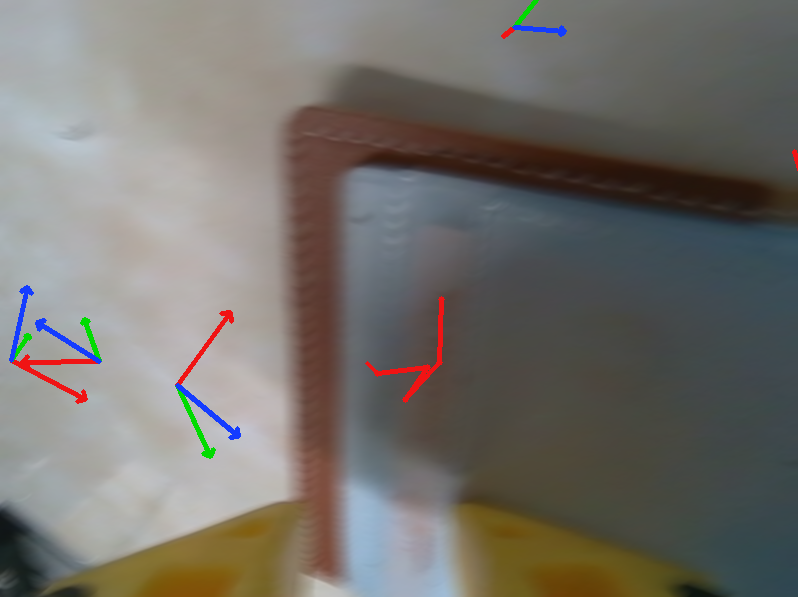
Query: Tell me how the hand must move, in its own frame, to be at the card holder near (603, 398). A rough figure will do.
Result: The fingertips will meet the card holder near (603, 398) after a gripper-frame move of 28 millimetres right, 33 millimetres up and 10 millimetres back.
